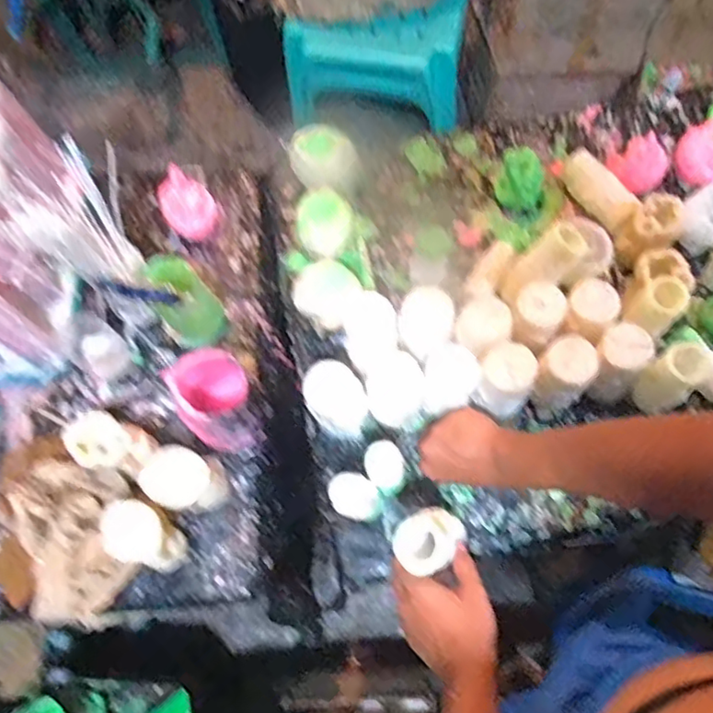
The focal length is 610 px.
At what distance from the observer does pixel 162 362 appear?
0.81 metres

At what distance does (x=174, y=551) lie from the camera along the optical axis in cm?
68.2

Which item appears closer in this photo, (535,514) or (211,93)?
(535,514)

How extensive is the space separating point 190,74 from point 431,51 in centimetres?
85.7

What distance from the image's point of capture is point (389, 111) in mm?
1394

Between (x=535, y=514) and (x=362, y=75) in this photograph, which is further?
(x=362, y=75)

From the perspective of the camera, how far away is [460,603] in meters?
0.55

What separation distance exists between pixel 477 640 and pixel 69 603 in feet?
1.53

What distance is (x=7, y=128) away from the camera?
751 millimetres

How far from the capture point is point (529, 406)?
0.74 metres

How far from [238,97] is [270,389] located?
1300 millimetres

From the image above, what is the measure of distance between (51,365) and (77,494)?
0.18m

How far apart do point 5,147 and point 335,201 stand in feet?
1.20

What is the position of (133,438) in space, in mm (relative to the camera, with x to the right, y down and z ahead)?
(-247, 95, 704)

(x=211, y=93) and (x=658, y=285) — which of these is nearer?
(x=658, y=285)

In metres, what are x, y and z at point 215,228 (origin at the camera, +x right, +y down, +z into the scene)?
(-0.182, -0.165, 0.847)

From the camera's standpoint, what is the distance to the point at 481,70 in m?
1.50

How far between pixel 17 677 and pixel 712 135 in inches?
61.99

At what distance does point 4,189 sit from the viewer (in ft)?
2.40

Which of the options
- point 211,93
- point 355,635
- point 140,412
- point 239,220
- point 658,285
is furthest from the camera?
point 211,93

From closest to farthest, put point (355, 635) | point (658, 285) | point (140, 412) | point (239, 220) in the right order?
point (658, 285)
point (140, 412)
point (239, 220)
point (355, 635)

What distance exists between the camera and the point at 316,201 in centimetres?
77.7

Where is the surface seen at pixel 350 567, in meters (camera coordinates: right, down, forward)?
(-0.006, 0.246, 0.687)
